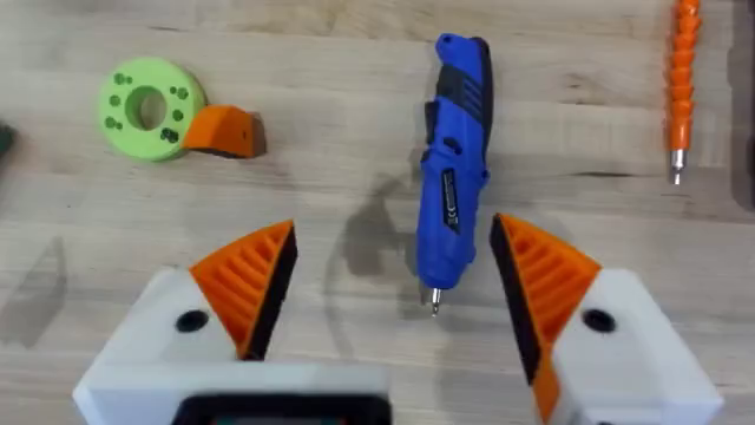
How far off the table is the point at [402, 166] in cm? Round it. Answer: 0 centimetres
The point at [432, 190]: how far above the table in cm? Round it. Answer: 4 centimetres
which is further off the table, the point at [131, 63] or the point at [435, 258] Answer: The point at [435, 258]
